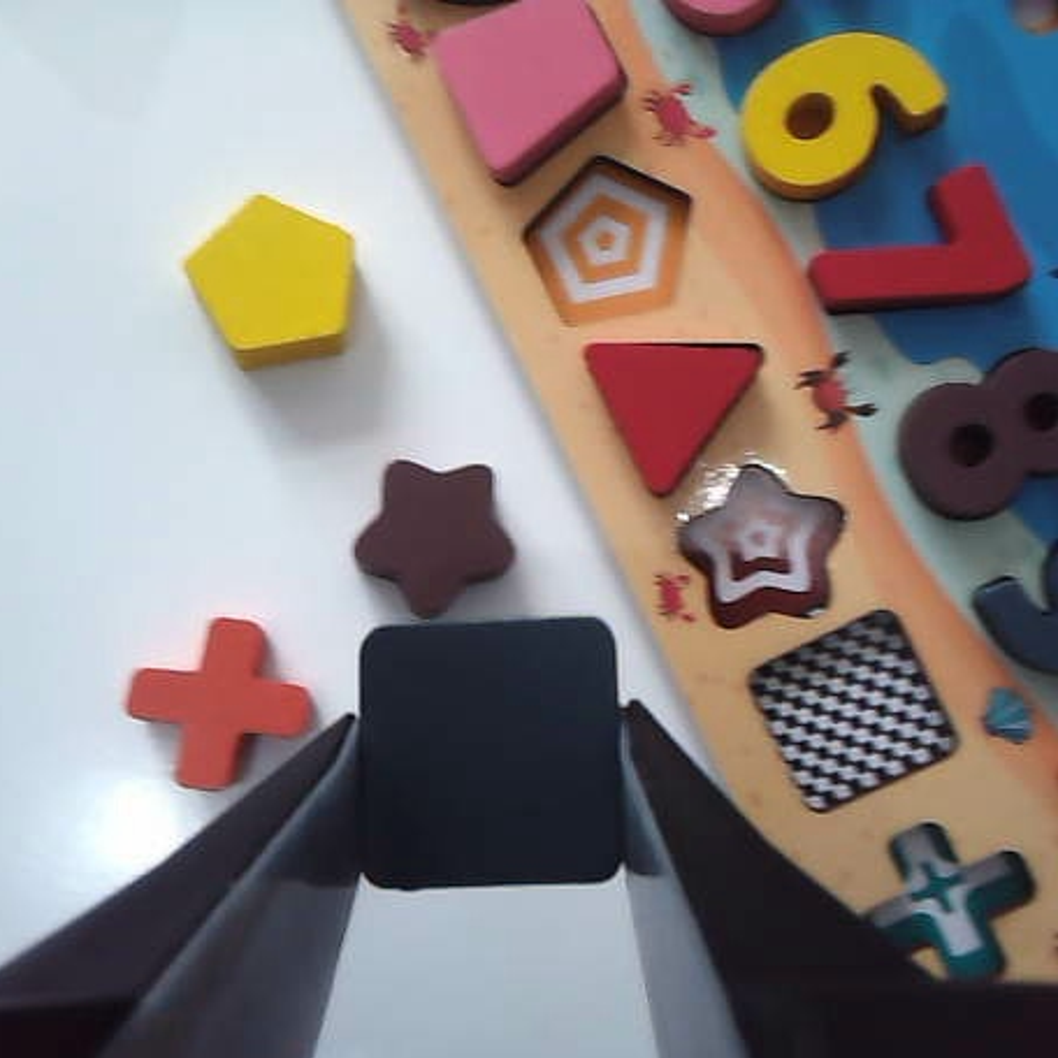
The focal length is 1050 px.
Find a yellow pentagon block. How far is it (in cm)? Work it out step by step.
Pixel: (270, 277)
Edges: (241, 209), (326, 353)
Size in pixels = sqrt((326 - 241)**2 + (353 - 209)**2) = 167 px
Physical size ~ 3.5 cm
Depth = focal length * physical size / size in pixels = 1050 * 3.5 / 167 = 22.0 cm
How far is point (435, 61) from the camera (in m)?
0.241
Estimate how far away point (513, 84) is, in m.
0.228
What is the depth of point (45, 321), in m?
0.242
